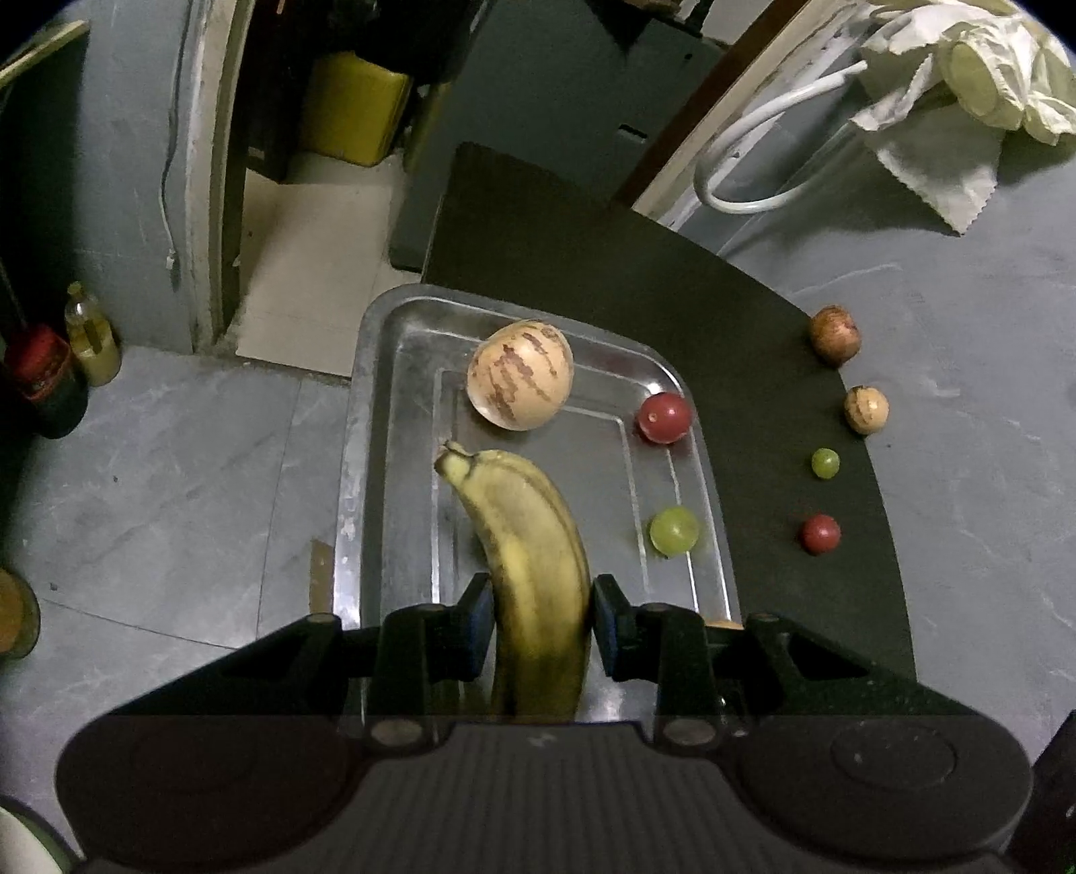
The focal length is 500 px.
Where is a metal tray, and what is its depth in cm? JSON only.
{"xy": [409, 547], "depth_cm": 20.4}
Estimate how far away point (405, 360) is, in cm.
24.4
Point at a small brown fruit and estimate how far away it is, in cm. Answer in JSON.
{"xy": [834, 335], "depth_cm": 47.1}
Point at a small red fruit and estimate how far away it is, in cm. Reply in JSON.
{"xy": [820, 535], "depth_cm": 32.2}
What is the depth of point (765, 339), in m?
0.448
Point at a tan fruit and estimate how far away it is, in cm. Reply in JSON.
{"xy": [521, 374], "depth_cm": 21.6}
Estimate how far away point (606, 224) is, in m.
0.398
